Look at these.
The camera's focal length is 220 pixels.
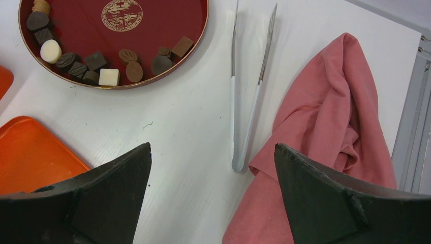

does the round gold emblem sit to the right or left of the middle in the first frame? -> Left.
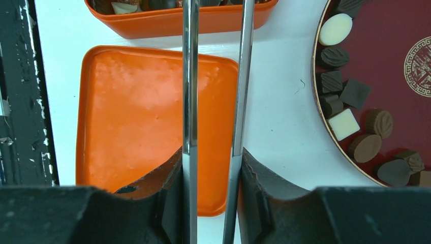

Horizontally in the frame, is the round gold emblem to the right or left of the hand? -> Right.
